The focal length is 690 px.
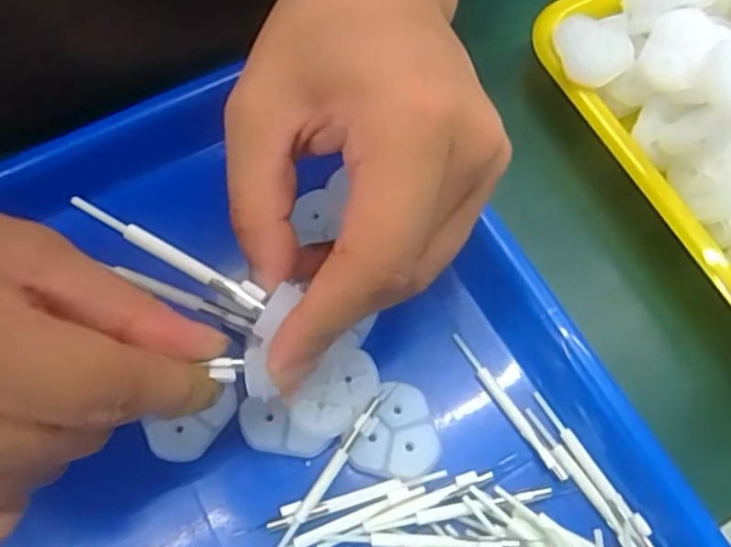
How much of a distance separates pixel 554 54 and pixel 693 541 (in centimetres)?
21.2

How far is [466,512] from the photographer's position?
0.839 feet

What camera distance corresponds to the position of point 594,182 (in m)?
0.325

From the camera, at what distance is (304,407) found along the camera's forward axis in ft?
0.859

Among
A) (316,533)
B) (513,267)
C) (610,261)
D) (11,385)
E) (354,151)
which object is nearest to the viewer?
(11,385)

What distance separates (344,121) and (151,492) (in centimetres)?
17.1

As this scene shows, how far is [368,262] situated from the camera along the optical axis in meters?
0.187

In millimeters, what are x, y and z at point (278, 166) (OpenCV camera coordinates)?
(-27, -33, 215)

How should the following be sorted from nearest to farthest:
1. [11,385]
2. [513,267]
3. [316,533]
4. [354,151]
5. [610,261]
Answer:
[11,385] → [354,151] → [316,533] → [513,267] → [610,261]

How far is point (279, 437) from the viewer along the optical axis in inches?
10.41

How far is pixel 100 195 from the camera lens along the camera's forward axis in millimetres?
310

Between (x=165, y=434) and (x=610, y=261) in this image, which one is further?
(x=610, y=261)

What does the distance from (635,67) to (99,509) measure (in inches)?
11.72

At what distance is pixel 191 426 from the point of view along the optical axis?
26.5 centimetres

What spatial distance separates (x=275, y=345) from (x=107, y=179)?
0.506ft

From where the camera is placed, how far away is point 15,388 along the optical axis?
16.1cm

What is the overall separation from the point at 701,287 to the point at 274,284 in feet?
0.636

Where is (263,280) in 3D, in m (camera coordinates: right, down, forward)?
(-0.032, 0.002, 0.219)

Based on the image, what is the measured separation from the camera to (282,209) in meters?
0.219

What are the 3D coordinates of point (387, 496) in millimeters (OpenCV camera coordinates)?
(8, 84, 260)

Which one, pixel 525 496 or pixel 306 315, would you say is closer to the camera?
pixel 306 315

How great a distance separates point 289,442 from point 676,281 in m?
0.183
